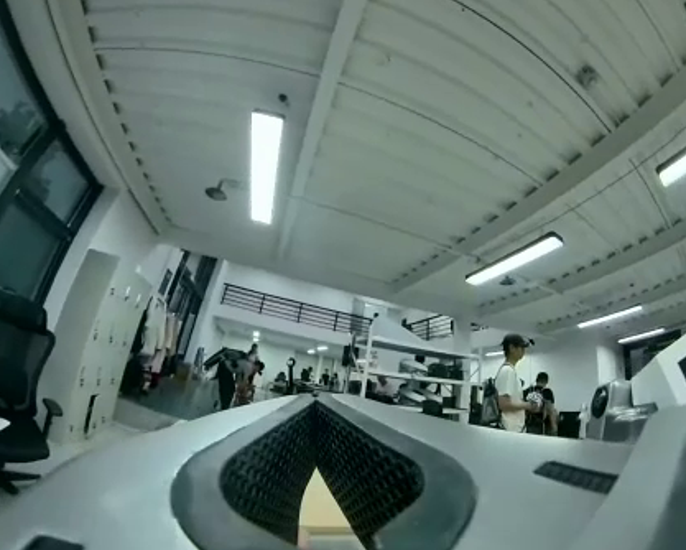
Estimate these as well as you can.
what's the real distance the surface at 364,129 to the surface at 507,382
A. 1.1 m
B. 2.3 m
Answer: B. 2.3 m
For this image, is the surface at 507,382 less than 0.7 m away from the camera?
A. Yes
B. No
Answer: B. No
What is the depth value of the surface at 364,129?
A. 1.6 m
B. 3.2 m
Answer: A. 1.6 m
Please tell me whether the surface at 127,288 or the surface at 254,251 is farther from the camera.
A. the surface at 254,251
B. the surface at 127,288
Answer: A. the surface at 254,251
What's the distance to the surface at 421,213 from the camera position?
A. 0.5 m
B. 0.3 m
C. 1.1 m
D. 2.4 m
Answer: D. 2.4 m
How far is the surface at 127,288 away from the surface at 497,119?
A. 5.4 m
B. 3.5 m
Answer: B. 3.5 m
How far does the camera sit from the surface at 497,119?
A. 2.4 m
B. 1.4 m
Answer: B. 1.4 m
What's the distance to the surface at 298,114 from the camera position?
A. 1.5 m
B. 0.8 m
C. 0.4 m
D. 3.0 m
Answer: A. 1.5 m
